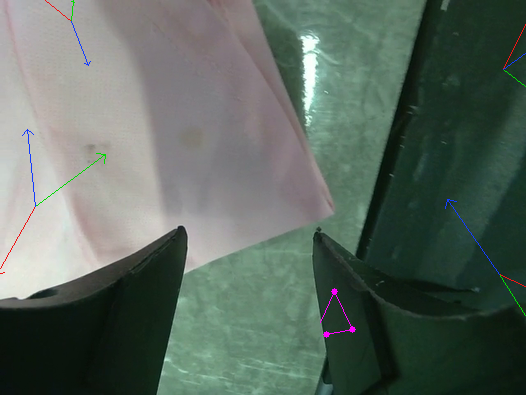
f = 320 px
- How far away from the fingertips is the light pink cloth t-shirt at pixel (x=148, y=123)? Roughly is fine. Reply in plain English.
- The Euclidean distance from the gripper fingertips to the light pink cloth t-shirt at pixel (x=148, y=123) is 67 millimeters.
